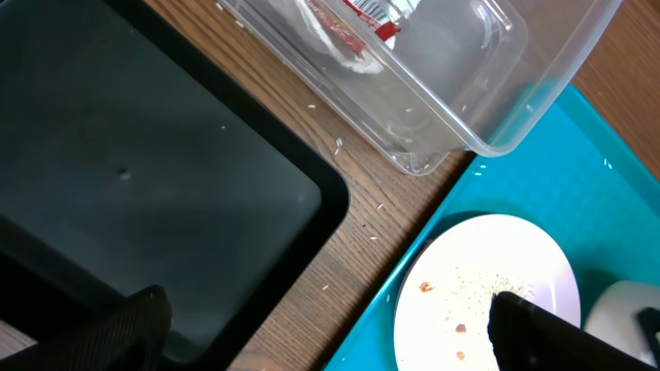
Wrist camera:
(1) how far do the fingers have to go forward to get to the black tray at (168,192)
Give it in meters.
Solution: Roughly 0.142 meters
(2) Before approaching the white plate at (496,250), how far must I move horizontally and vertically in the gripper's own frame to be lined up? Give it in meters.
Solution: Right 0.149 meters and down 0.111 meters
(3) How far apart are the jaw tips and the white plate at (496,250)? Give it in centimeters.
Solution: Roughly 25.3 centimeters
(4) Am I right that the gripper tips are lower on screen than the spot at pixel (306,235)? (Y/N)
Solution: Y
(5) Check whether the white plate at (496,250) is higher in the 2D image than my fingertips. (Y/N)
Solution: Y
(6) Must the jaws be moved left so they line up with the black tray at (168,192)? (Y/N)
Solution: Y
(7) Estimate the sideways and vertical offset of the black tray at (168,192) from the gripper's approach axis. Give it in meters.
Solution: Left 0.116 meters and down 0.037 meters
